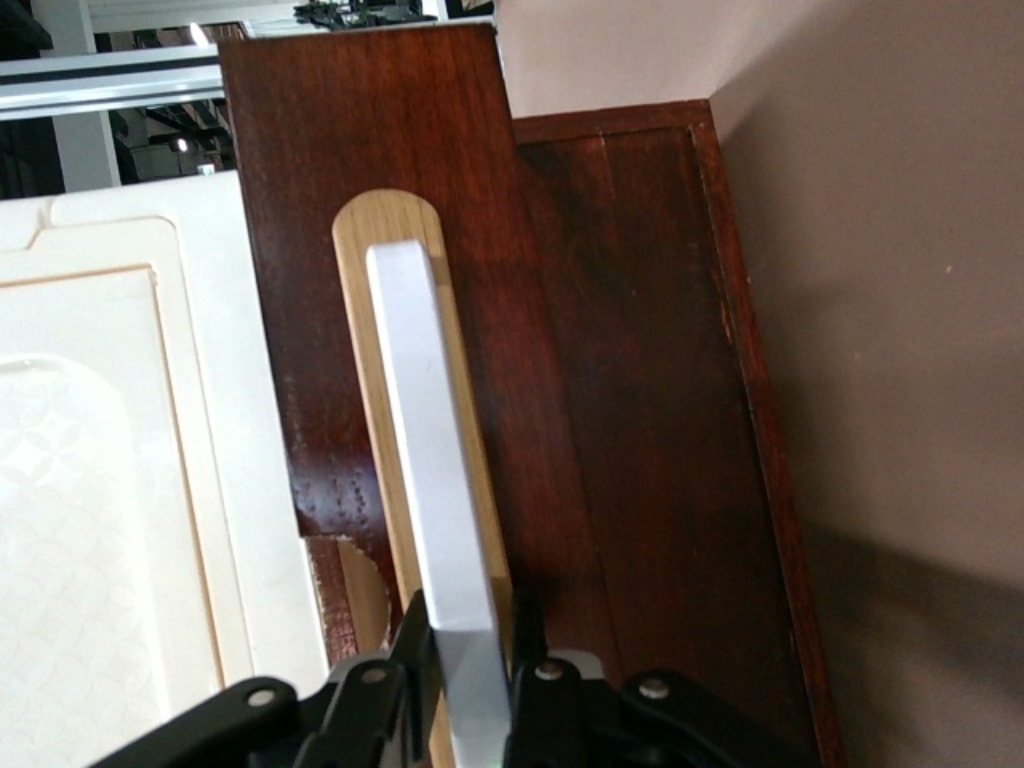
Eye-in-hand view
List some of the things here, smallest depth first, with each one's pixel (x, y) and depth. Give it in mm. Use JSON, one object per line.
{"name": "white door", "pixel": [152, 557], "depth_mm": 245}
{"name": "dark brown wooden door", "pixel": [621, 388], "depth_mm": 264}

